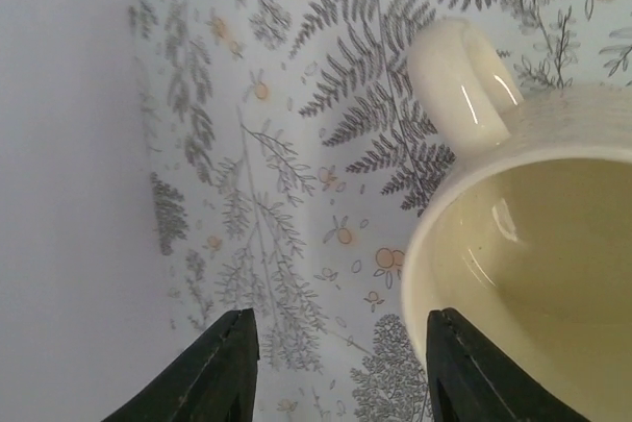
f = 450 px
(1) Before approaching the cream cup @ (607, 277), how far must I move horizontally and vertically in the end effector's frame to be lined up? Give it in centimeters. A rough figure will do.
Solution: 11cm to the right, then 4cm down
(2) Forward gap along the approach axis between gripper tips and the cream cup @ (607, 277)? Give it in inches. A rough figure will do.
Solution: 3in
